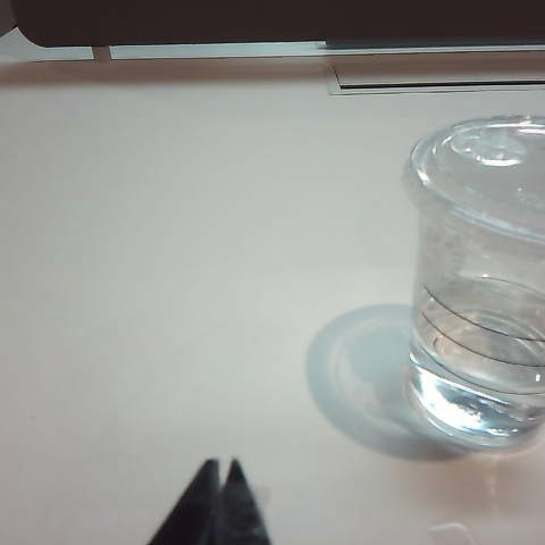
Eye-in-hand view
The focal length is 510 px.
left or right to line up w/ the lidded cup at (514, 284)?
Right
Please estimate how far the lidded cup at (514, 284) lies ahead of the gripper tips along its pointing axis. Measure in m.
0.084 meters
